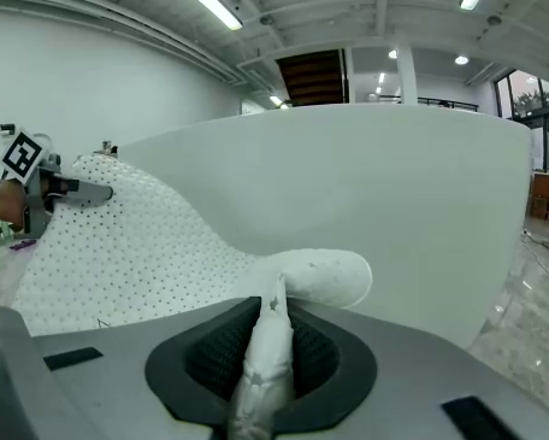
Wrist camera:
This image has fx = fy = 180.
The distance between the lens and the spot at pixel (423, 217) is 294mm.
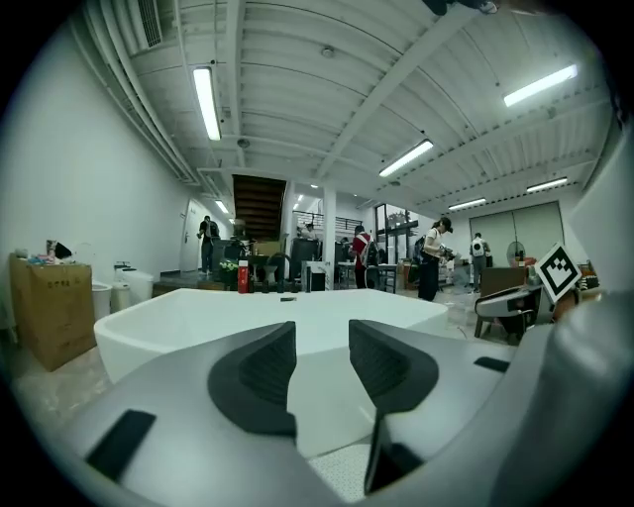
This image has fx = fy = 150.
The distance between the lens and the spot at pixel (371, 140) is 2175mm.
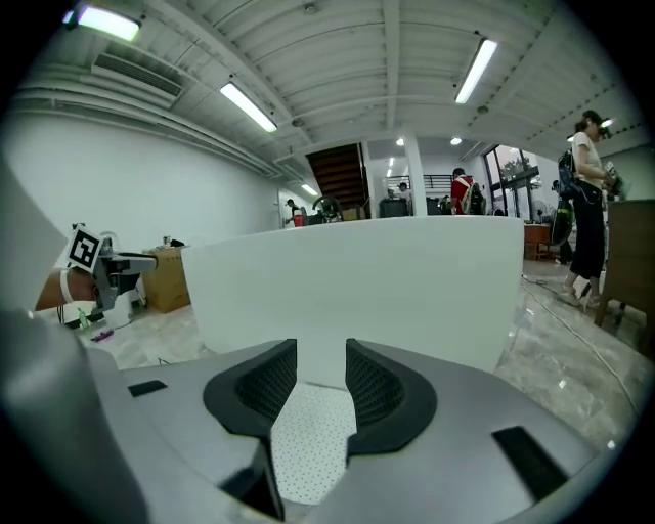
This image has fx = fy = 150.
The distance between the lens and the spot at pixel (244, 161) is 2844mm.
